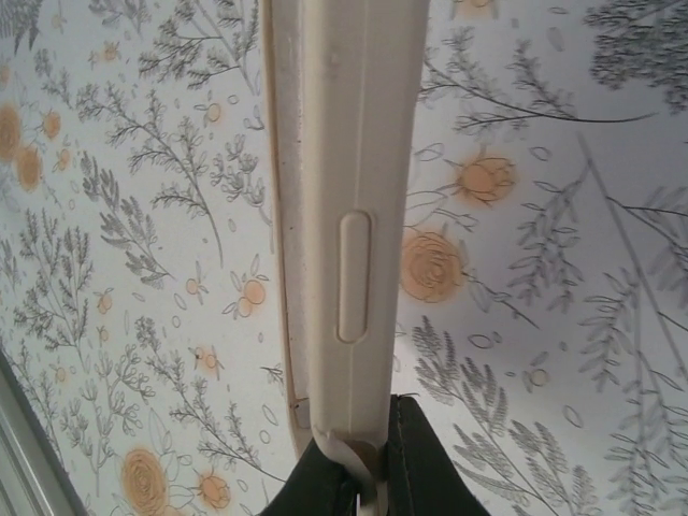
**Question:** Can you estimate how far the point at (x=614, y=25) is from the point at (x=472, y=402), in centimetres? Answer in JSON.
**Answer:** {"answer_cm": 13.9}

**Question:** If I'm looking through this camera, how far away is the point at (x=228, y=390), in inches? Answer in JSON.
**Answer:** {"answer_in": 9.2}

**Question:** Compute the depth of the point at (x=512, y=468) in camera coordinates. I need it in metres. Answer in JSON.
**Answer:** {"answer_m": 0.164}

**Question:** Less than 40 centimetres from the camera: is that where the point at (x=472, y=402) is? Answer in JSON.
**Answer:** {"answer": true}

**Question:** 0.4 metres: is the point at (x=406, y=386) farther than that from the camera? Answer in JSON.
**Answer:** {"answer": false}

